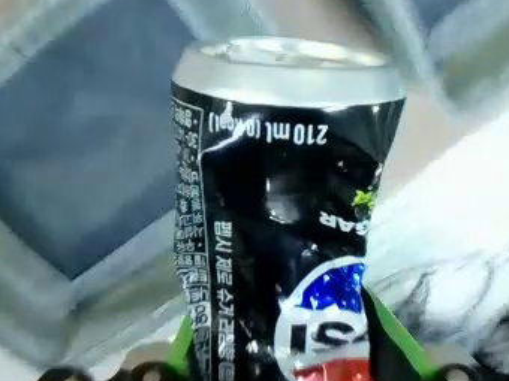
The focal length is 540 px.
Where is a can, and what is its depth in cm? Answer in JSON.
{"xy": [286, 121], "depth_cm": 10.2}
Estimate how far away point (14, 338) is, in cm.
37.1
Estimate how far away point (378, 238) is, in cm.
69.4
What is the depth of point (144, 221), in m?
0.42
